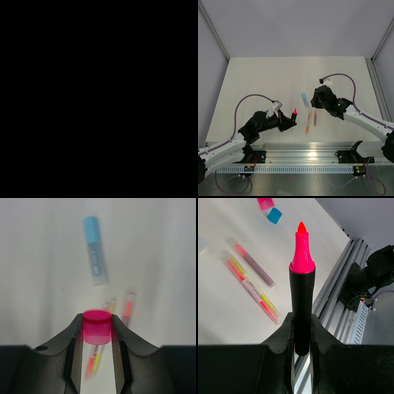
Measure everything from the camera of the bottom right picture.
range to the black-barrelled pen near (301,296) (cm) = 10.1
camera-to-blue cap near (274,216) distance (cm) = 38.7
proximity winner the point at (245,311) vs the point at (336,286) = point at (245,311)
